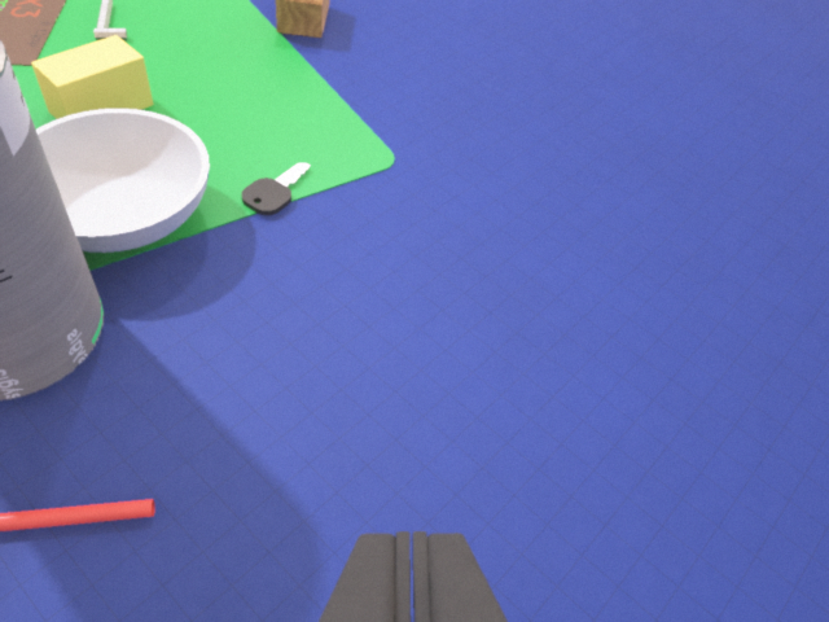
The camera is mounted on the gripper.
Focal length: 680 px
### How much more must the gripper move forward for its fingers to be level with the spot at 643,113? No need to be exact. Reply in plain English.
The approach-axis offset between the TCP and the spot at 643,113 is 34 cm.

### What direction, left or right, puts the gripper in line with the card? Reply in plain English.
With the gripper as reference, the card sits to the left.

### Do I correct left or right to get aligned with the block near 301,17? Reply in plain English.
The block near 301,17 lies to the gripper's left.

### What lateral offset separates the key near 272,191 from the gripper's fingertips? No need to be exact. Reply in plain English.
Centering the tool tip on the key near 272,191 calls for a sideways translation of 7 cm to the left.

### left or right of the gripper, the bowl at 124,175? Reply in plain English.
To grasp the bowl, the jaws have to slide left.

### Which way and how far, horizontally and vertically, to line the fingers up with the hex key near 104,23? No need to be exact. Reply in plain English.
The gripper is lined up with the hex key near 104,23 once it moves 18 cm to the left and 12 cm up.

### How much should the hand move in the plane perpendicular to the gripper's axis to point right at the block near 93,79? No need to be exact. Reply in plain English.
Relative to where the gripper currently aims, the block near 93,79 lies 15 cm to the left and 9 cm up.

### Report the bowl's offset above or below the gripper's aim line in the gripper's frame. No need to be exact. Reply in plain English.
In the gripper's own frame, the bowl's up/down displacement from the approach line is 4 cm up.

